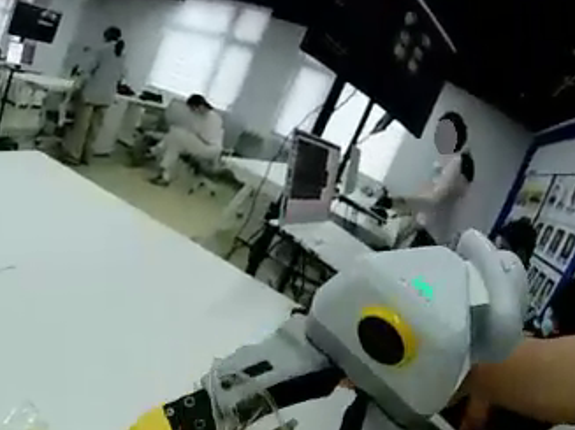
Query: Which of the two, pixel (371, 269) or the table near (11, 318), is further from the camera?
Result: table near (11, 318)
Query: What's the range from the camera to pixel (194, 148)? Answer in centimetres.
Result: 390.1
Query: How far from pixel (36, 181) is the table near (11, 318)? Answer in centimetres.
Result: 57.9
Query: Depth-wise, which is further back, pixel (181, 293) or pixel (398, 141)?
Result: pixel (398, 141)
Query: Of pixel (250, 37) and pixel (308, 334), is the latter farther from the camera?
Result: no
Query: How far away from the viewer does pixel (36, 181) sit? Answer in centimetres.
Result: 82.5
